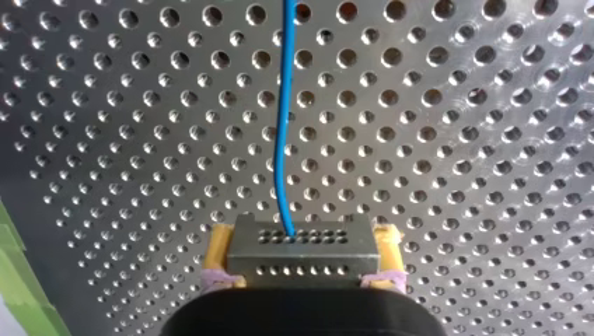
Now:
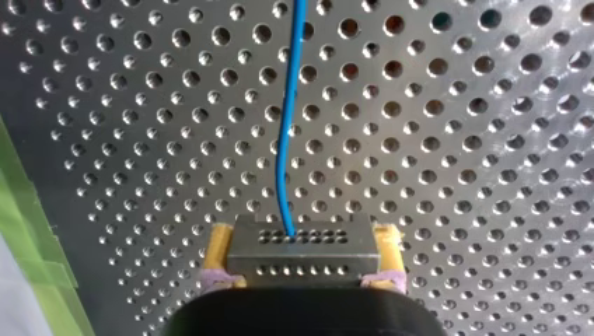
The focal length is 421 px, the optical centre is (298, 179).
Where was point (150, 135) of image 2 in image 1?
[136, 117]
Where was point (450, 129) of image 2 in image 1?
[447, 119]
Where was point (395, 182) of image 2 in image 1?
[389, 171]
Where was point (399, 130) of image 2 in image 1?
[396, 120]
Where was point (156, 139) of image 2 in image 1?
[142, 122]
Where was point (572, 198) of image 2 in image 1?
[565, 190]
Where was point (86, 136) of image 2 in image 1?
[68, 117]
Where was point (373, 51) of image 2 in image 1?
[372, 37]
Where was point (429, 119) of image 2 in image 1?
[426, 109]
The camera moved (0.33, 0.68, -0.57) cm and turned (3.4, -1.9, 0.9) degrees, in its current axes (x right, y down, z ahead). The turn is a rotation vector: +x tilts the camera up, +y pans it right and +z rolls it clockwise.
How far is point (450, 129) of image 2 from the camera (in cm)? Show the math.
Same point in image 1: (447, 119)
Lens distortion: small
Without the rotation = (447, 119) rotated by (-3.4, 1.9, -0.9) degrees = (461, 141)
Parallax in y = 141 - 129 = 12 px
Pixels from centre = 141 - 179 = -38 px
Depth = (focal length * move down - pixels from centre * move ahead) / parallax = (421 * 0.68 - (-38) * (-0.57)) / 12 = (286.28 - 21.66) / 12 = 264.62 / 12 = 22.1 cm
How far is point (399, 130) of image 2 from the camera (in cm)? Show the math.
Same point in image 1: (396, 120)
Lens distortion: small
Without the rotation = (396, 120) rotated by (-3.4, 1.9, -0.9) degrees = (409, 143)
Parallax in y = 143 - 130 = 13 px
Pixels from centre = 143 - 179 = -36 px
Depth = (focal length * move down - pixels from centre * move ahead) / parallax = (421 * 0.68 - (-36) * (-0.57)) / 13 = (286.28 - 20.52) / 13 = 265.76 / 13 = 20.4 cm
